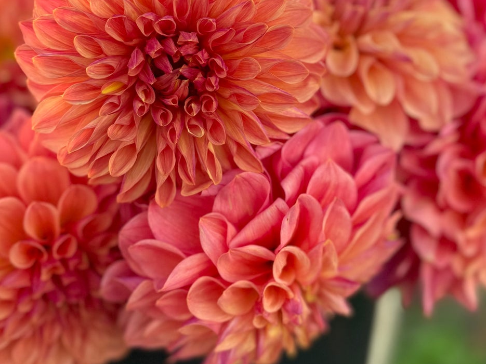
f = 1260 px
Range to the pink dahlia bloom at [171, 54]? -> Approximately 59.3 cm.
